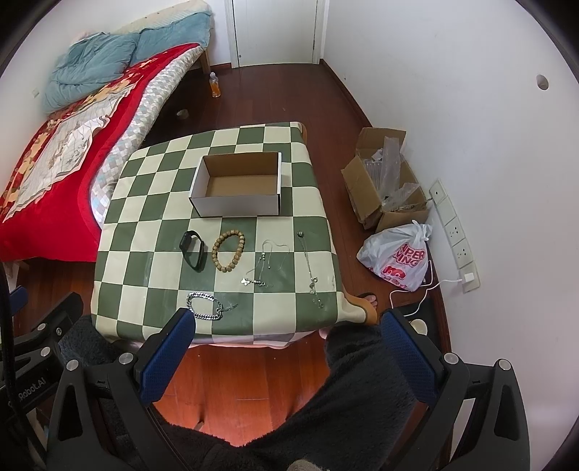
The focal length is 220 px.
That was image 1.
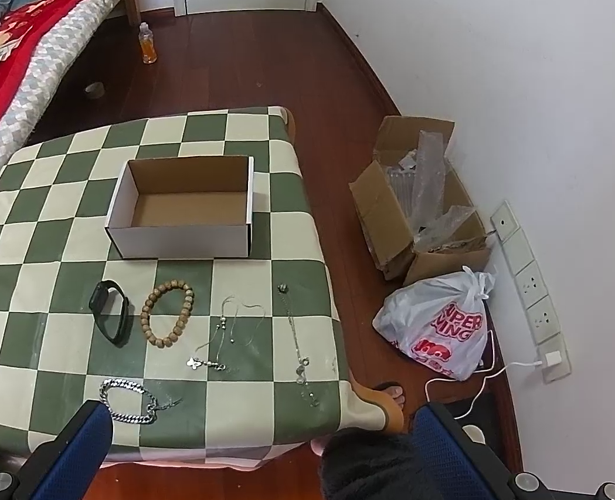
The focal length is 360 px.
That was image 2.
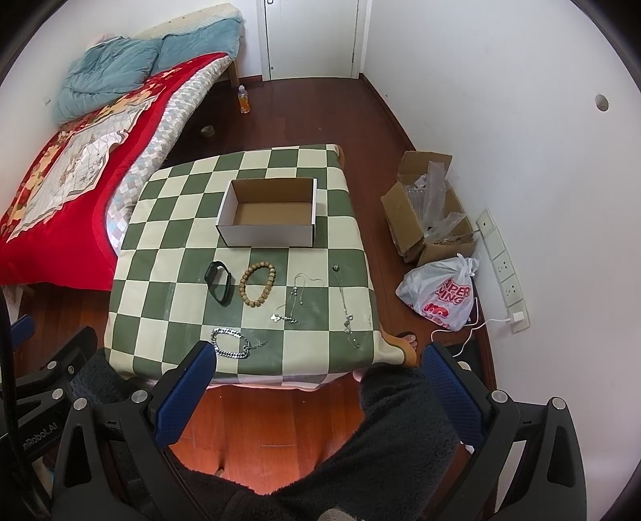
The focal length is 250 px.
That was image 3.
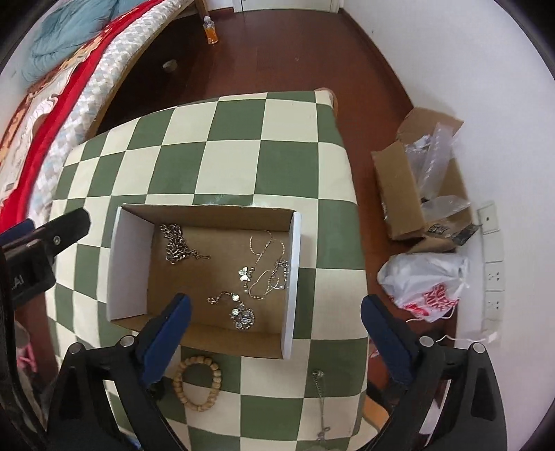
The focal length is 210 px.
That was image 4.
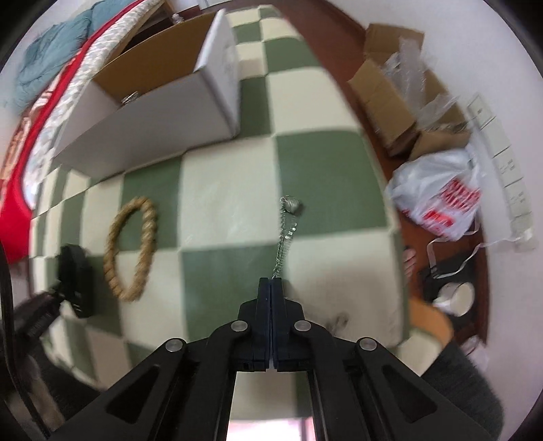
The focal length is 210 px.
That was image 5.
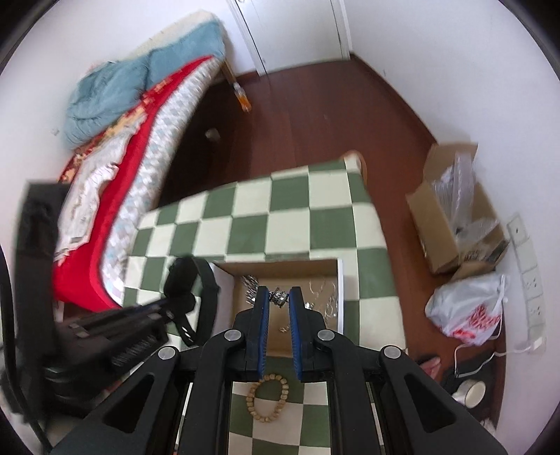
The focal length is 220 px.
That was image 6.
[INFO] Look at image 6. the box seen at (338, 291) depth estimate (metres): 0.235
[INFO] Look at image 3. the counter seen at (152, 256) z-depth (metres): 0.461
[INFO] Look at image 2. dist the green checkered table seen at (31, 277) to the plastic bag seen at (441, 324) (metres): 0.788
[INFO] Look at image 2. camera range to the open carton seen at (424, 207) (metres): 1.016
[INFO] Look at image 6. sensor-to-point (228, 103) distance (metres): 1.534
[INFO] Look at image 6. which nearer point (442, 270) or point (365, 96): point (442, 270)
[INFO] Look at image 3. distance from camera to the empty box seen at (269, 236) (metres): 0.444
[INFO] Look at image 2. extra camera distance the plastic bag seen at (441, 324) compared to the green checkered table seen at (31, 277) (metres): 0.351
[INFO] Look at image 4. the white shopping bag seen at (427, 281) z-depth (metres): 0.491
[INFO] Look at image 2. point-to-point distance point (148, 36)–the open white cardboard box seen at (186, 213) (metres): 1.493
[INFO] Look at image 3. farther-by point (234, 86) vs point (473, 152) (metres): 1.034
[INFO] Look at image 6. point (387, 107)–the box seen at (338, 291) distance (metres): 1.361
